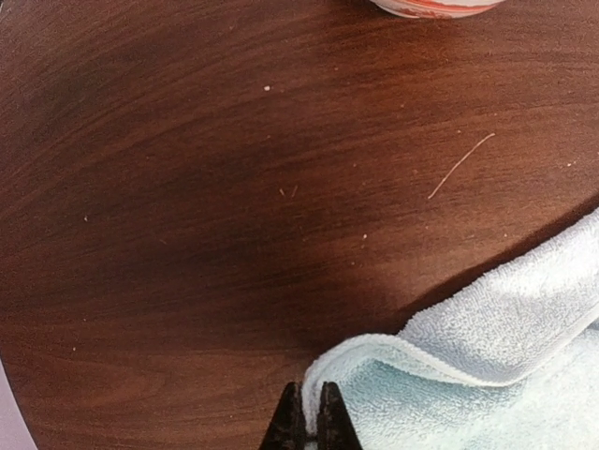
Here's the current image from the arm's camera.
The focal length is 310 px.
<question>What's the straight distance from point (552, 89) over to point (278, 286)?
(1) 8 inches
(2) 23 inches
(3) 40 inches
(4) 14 inches</question>
<answer>1</answer>
<question>distance camera point (270, 23)
(1) 6 inches
(2) 4 inches</question>
<answer>1</answer>
<question>Compute the norm of the vector from point (415, 75) to point (270, 23).
(1) 2 inches
(2) 3 inches
(3) 1 inch</question>
<answer>2</answer>
<question>How far is it from point (230, 288) over to point (304, 82)?
(1) 2 inches
(2) 9 inches
(3) 4 inches</question>
<answer>3</answer>
